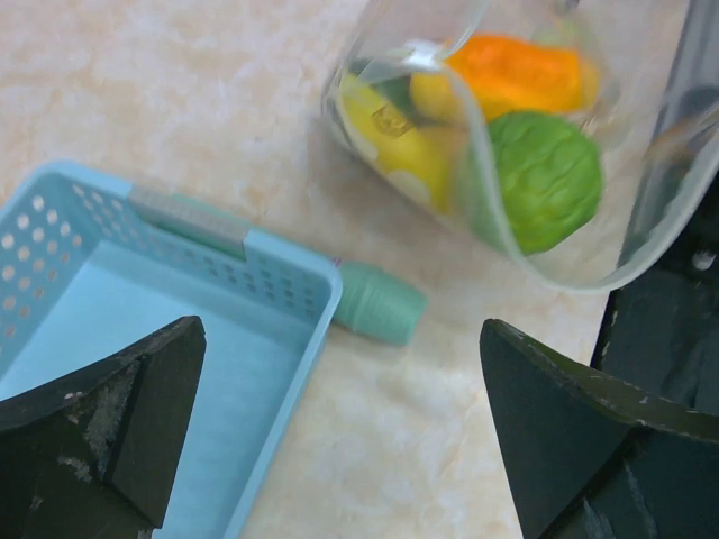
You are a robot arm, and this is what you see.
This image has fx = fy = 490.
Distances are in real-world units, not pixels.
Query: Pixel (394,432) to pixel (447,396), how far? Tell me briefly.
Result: approx 4.3cm
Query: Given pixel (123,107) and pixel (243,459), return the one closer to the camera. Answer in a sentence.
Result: It's pixel (243,459).
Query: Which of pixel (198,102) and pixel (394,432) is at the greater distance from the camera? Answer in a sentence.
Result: The farther one is pixel (198,102).
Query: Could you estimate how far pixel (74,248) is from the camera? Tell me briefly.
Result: Close to 33.6cm.
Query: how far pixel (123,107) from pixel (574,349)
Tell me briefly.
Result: About 42.0cm apart.
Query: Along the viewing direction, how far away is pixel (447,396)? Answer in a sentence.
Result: It's about 32.5cm away.
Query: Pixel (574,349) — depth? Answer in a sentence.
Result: I'd estimate 34.3cm.
